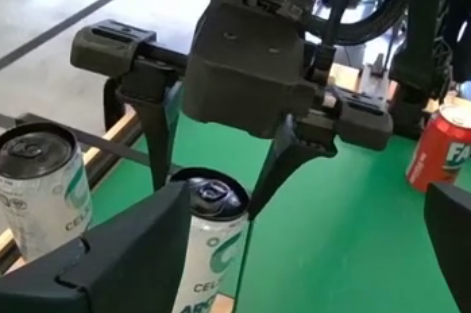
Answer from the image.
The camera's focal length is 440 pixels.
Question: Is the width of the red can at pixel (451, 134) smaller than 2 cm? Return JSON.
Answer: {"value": false}

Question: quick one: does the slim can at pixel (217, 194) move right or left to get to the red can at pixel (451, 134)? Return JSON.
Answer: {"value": "right"}

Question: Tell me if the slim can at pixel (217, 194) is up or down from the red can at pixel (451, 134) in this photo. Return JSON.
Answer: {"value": "down"}

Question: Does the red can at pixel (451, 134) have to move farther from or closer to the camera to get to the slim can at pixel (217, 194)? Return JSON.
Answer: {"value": "closer"}

